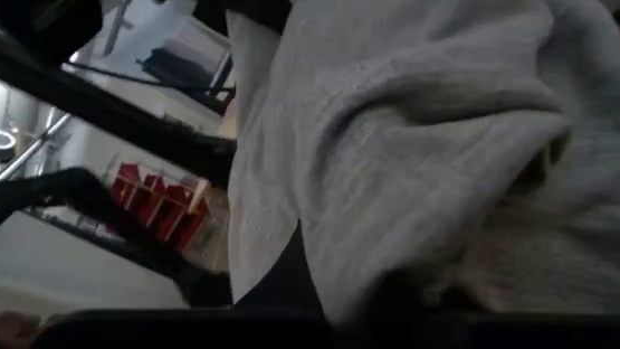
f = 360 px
Tell me which of the spot at pixel (0,66) and the spot at pixel (418,11) is more distant from the lens.
the spot at pixel (0,66)
Checking: how far is the spot at pixel (82,109) from my camera right now?
37.9 cm
Kindly provide the distance between the spot at pixel (82,109) and the spot at pixel (0,66).
8.2 cm
Compare the depth of the spot at pixel (278,276) and the spot at pixel (203,149). Which is farther?
the spot at pixel (203,149)
